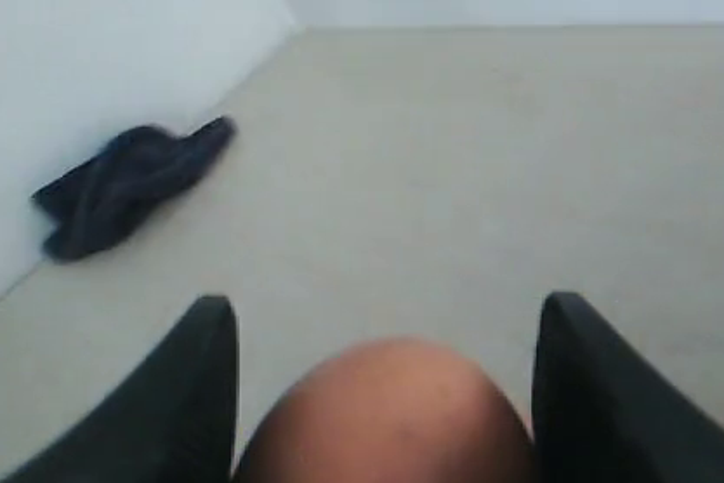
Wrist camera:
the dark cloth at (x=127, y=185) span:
20.2 cm
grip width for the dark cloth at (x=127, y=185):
8.0 cm
